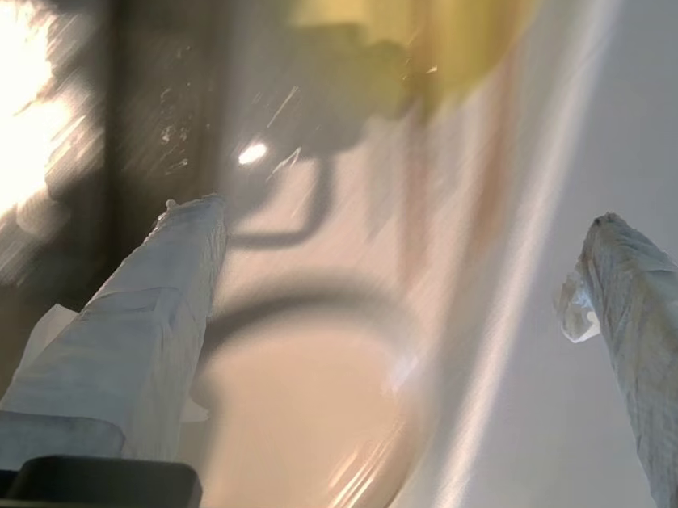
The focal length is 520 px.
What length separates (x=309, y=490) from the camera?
0.339 m

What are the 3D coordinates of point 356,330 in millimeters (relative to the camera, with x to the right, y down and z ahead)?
(11, 47, 318)

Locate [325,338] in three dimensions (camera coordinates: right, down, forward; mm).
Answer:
(-8, 50, 308)

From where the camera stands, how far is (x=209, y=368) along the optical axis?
0.907 feet

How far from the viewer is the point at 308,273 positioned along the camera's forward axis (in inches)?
11.41

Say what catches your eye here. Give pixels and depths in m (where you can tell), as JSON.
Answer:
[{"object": "plate", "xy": [297, 413], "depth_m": 0.317}, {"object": "bowl", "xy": [419, 26]}]

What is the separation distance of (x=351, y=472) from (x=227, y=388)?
119 mm

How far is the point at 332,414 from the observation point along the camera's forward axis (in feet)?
1.084

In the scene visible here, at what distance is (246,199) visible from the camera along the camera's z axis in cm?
26.7

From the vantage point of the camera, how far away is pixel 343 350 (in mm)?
317

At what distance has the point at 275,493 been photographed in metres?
0.329

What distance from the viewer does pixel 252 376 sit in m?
0.290
